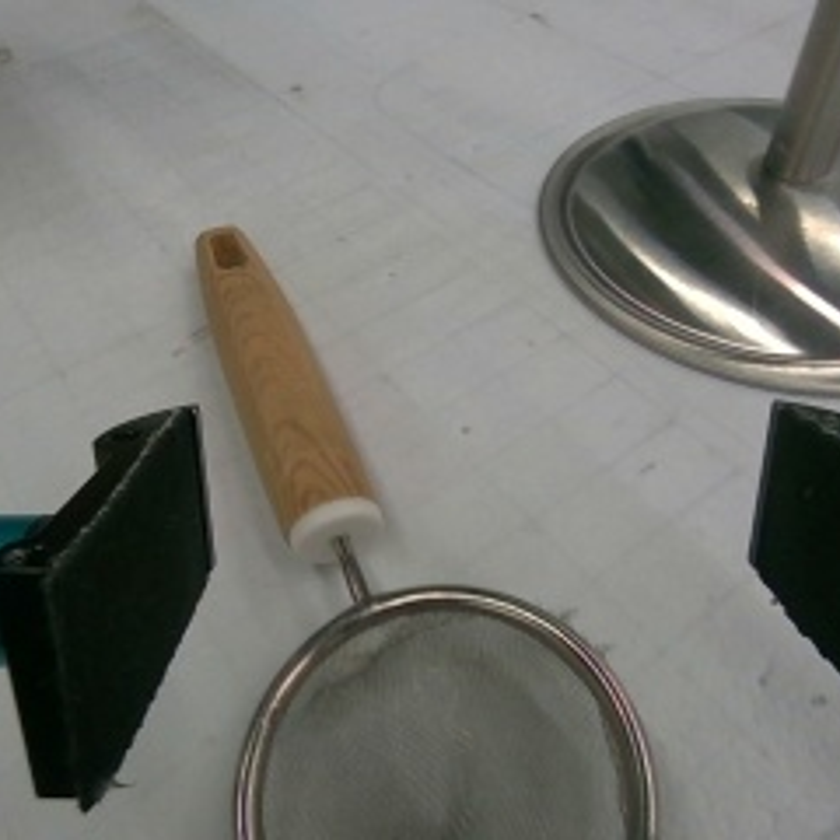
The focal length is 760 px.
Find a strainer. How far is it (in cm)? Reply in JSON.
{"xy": [446, 726], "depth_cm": 14.5}
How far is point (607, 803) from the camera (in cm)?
13.4
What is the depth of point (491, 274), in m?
0.231
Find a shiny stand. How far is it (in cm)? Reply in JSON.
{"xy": [785, 239], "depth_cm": 22.0}
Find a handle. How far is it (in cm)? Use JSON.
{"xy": [306, 456], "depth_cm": 16.2}
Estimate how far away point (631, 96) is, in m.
0.294
